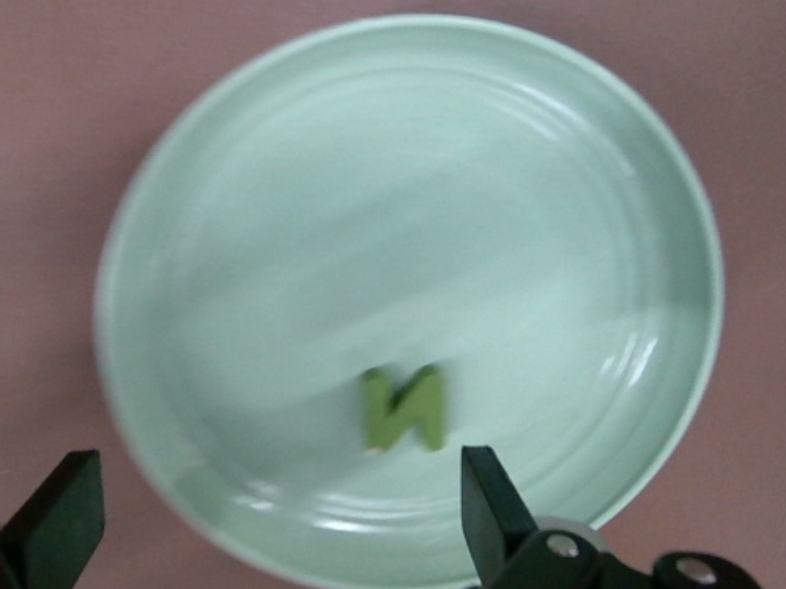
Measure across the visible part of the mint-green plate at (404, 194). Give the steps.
Physical size ≈ 19.6 cm
Opposite edges: (121, 428), (694, 171)
Size in the image = √((694 − 121)² + (428 − 171)²) = 628 px
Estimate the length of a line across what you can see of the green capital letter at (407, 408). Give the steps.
Physical size ≈ 2.8 cm
Opposite edges: (366, 411), (443, 407)
Size in the image = √((443 − 366)² + (411 − 407)²) = 77 px
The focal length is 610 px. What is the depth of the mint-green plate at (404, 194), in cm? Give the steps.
Distance from the camera = focal length × physical size ÷ size in the image = 610 × 19.6 ÷ 628 = 19.0 cm
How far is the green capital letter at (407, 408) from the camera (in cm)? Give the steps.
Distance from the camera = focal length × physical size ÷ size in the image = 610 × 2.8 ÷ 77 = 22.2 cm
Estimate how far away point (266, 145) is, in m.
0.20
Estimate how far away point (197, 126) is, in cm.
18.0
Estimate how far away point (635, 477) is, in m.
0.21
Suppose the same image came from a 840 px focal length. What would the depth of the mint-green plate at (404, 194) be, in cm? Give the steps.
Distance from the camera = focal length × physical size ÷ size in the image = 840 × 19.6 ÷ 628 = 26.2 cm
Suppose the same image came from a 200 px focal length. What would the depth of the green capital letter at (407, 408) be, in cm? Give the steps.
Distance from the camera = focal length × physical size ÷ size in the image = 200 × 2.8 ÷ 77 = 7.3 cm
